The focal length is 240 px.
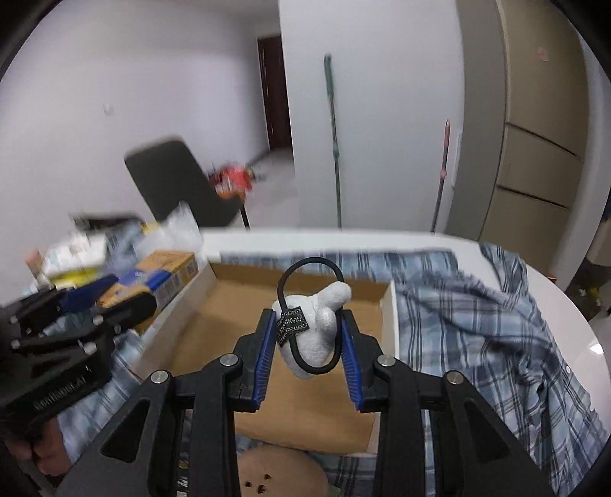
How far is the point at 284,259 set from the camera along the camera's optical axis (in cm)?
36.2

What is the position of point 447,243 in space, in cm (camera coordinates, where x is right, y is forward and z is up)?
(25.8, 36.6, 2.2)

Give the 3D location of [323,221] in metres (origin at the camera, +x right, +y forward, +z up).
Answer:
(0.122, 1.501, 0.216)

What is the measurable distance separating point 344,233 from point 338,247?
0.148 feet

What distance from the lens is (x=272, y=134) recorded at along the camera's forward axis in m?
3.721

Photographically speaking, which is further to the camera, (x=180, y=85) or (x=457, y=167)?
(x=180, y=85)

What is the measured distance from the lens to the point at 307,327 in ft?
0.351

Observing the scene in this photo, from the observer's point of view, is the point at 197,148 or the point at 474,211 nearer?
the point at 474,211

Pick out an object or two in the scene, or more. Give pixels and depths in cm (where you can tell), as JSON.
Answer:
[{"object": "packet", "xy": [164, 275], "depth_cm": 15.4}, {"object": "brown plush", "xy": [274, 474]}, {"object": "small white plush toy", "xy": [318, 337], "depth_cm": 10.6}, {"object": "white round table", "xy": [573, 337]}, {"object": "blue plaid shirt", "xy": [477, 313], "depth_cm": 21.2}]

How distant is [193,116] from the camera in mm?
1948

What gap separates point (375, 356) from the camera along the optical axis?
0.080 meters

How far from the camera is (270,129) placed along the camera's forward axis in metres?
3.674

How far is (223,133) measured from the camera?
254.7 centimetres

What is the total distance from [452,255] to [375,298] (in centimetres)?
17.7

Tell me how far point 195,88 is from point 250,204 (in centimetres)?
149.5

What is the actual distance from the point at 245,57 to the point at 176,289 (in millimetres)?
3905

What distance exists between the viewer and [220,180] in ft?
7.154

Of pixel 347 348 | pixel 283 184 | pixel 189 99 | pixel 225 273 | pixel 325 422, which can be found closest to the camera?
pixel 347 348
